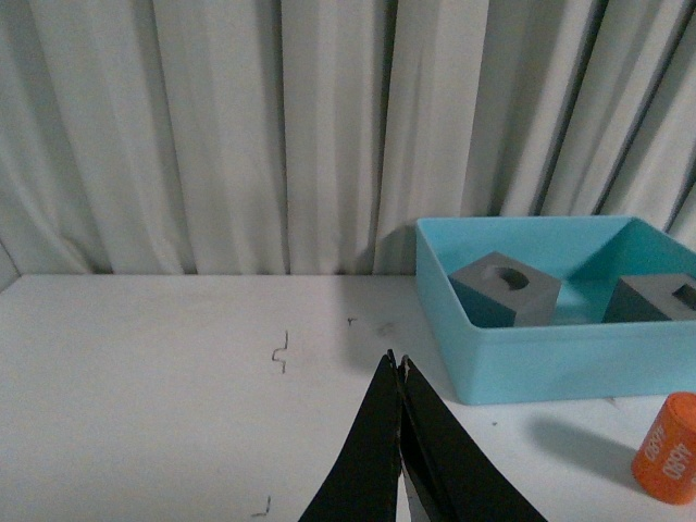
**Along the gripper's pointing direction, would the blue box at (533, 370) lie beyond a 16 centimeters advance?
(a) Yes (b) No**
(a) Yes

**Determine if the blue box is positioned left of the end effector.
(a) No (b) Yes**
(a) No

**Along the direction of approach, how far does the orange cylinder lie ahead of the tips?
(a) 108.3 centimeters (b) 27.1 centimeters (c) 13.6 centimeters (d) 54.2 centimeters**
(c) 13.6 centimeters

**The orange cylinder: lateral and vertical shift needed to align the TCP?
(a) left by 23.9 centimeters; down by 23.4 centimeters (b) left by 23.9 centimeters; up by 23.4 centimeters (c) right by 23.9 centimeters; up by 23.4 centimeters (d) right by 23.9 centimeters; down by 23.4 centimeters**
(d) right by 23.9 centimeters; down by 23.4 centimeters

